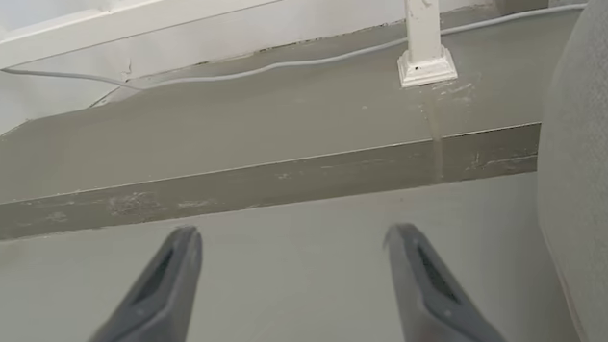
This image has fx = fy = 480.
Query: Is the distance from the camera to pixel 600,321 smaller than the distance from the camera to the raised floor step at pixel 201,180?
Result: yes
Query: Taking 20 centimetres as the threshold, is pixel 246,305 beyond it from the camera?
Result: yes
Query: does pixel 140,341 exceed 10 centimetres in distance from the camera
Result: no
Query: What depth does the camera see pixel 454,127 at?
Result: 55.3 centimetres
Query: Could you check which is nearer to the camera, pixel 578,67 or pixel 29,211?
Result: pixel 578,67
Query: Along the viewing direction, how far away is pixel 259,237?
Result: 59.4 centimetres
